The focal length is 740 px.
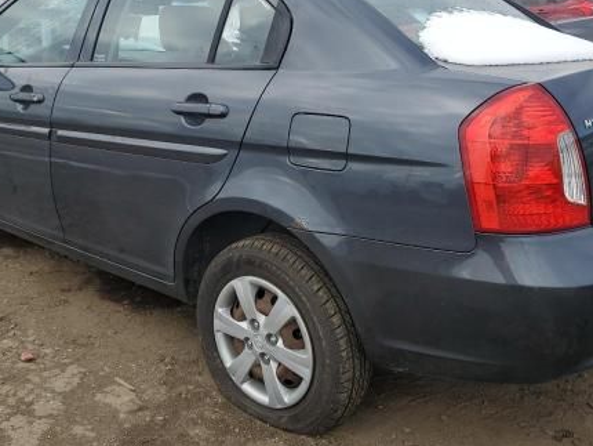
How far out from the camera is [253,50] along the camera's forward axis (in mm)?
2511

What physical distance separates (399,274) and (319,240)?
0.27 meters

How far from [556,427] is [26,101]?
8.18ft

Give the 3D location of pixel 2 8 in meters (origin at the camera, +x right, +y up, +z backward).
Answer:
(-1.50, 1.09, -3.70)

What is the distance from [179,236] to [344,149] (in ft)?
2.73

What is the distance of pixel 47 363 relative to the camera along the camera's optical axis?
3.01 metres

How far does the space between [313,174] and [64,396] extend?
4.36 ft

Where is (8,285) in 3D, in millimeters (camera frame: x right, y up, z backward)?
(-1466, -316, -3783)

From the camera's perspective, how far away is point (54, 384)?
285cm

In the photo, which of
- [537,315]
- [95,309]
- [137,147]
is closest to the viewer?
[537,315]

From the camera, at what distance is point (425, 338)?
83.4 inches

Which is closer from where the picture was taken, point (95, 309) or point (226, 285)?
point (226, 285)

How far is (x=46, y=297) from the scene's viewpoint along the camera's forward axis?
11.9 ft

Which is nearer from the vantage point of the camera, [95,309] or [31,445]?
[31,445]

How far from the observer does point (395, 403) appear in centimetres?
271

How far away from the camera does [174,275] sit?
281 cm

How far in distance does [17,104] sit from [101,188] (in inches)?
27.7

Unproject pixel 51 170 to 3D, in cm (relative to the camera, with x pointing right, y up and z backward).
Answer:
(-106, 23, -318)

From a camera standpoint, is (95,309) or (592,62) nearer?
(592,62)

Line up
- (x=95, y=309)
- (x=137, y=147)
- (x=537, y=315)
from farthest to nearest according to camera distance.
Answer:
(x=95, y=309) > (x=137, y=147) > (x=537, y=315)

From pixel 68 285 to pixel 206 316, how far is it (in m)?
1.40

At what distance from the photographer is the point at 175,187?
8.69 feet

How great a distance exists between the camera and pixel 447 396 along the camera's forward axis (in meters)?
2.76
